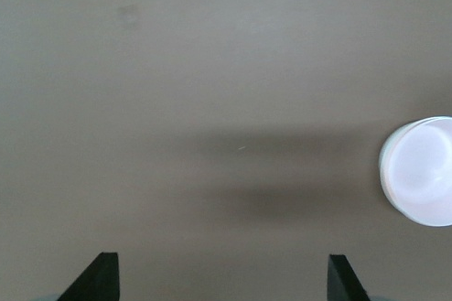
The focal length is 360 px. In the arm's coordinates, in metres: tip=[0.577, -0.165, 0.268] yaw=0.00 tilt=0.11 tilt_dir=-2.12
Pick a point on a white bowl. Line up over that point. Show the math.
White bowl: at (438, 162)
Spot straight below the gripper: (251, 137)
Error right in the image ≈ 0.223 m
Error up in the image ≈ -0.031 m
Image right, in the arm's axes = (cos(yaw), sin(yaw)) = (cos(0.00), sin(0.00)) = (1.000, 0.000)
Image up, in the arm's axes = (-sin(yaw), cos(yaw)) = (0.000, 1.000)
Move = error right · image right + error up · image up = 0.223 · (1.000, 0.000) + (-0.031) · (0.000, 1.000) = (0.223, -0.031) m
Goal = tip + move = (0.577, -0.165) + (0.223, -0.031) = (0.800, -0.196) m
Length of the move = √(0.223² + (-0.031)²) = 0.225 m
Already lined up (within 0.02 m)? 0.225 ≥ 0.02, so no
